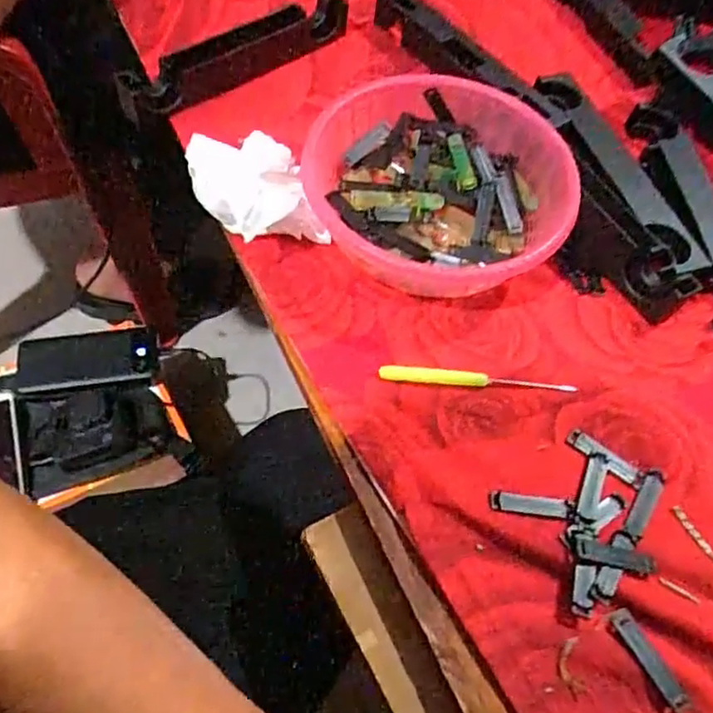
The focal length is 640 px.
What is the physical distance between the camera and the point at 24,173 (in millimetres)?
627

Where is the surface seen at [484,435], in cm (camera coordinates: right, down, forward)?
(7.3, 4.5, 36.4)

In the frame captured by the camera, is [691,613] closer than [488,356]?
Yes

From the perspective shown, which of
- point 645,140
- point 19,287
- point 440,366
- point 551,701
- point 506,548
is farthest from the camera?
point 19,287

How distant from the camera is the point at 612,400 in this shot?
0.382 metres

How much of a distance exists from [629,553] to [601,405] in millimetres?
86

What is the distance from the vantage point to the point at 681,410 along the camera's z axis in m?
0.384

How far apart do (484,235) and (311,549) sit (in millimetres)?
227

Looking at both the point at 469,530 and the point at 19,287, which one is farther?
the point at 19,287

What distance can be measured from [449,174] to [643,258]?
0.137 metres

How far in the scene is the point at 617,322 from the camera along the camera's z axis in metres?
0.408

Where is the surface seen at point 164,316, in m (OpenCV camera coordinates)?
(-0.288, -0.060, 0.958)

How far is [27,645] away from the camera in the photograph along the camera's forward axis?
0.640ft

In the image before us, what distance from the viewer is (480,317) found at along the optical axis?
401 millimetres

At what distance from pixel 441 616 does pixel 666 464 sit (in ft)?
0.514

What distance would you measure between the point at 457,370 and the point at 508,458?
5.9 centimetres

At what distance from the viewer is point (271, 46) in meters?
0.493

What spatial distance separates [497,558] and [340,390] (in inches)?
4.86

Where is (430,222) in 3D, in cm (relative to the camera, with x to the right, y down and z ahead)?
(4.8, -8.8, 42.0)

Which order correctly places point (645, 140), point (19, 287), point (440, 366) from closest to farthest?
1. point (440, 366)
2. point (645, 140)
3. point (19, 287)

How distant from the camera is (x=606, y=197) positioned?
0.419 metres

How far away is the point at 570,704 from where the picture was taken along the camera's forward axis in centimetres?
29.9

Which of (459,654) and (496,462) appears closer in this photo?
(459,654)
